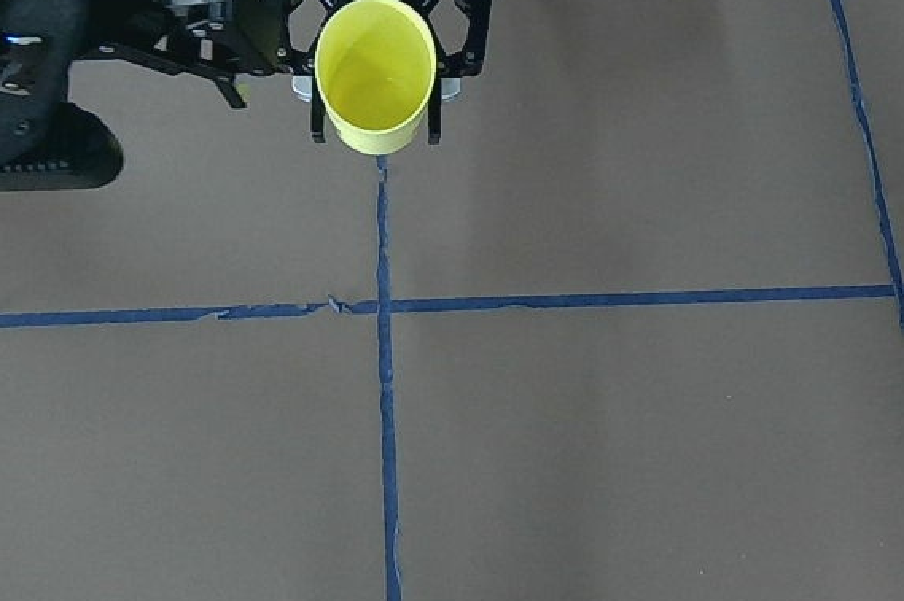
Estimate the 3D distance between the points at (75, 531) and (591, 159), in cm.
47.3
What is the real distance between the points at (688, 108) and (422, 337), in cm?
29.7
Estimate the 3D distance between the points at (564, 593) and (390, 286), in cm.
25.3
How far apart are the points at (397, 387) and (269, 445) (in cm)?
10.0
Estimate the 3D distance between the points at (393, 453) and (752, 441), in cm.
26.2
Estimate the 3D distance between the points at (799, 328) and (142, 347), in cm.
49.7
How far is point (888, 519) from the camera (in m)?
0.785
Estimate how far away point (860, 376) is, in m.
0.831
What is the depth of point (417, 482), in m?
0.782
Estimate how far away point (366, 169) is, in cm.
88.2
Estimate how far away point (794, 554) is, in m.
0.775
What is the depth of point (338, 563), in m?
0.759
